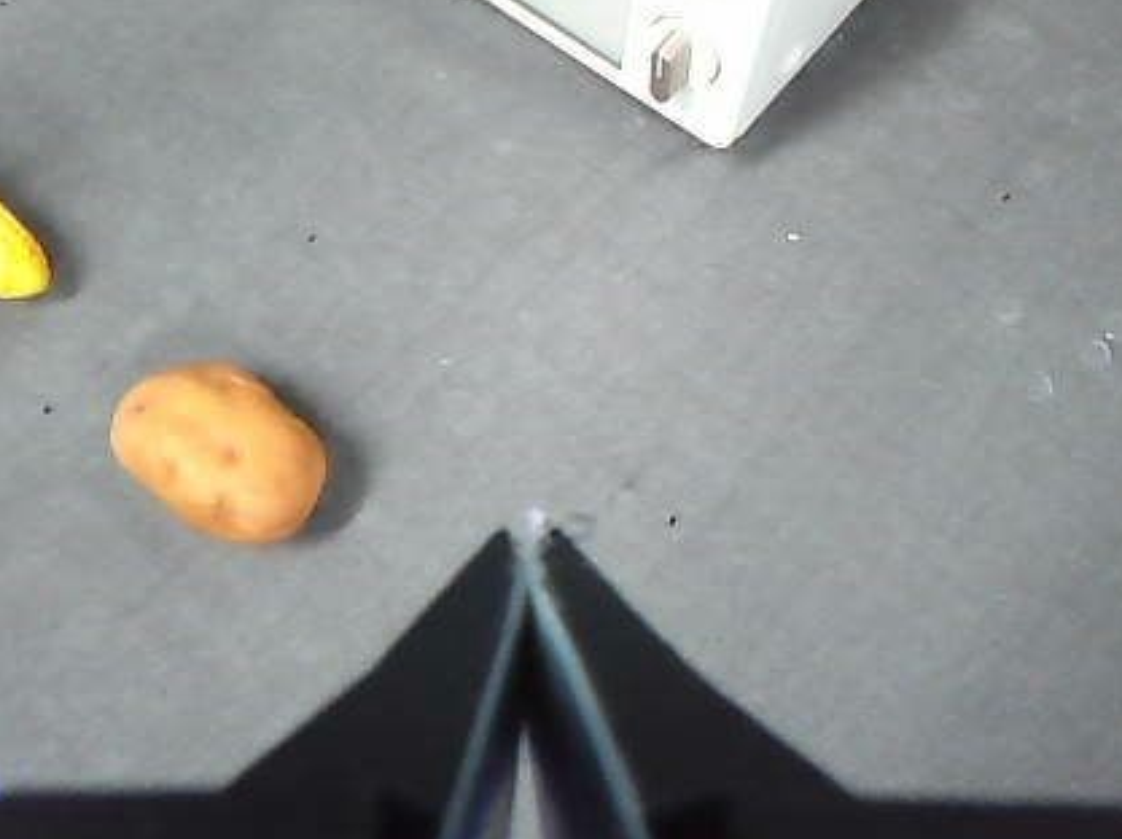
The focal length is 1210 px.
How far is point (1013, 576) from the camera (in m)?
0.52
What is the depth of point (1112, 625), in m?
0.51
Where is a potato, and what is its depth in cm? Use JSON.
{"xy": [203, 434], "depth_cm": 48.0}
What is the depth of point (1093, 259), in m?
0.59
